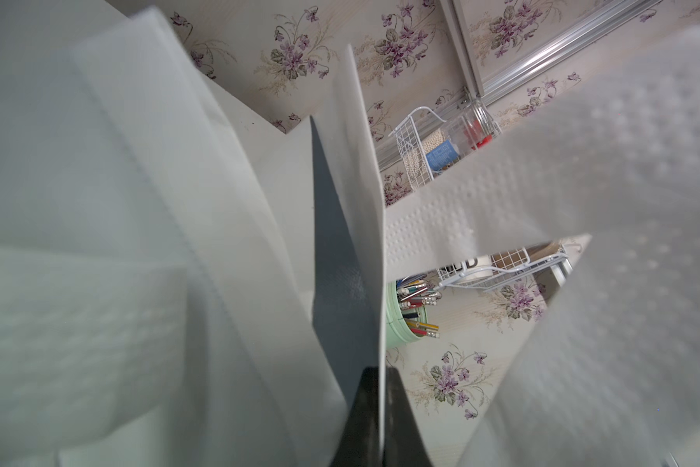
I need to move sideways to line up with the green pencil cup, and the move is thirty-three millimetres to the right.
The depth at the green pencil cup is three hundred seventy-three millimetres.
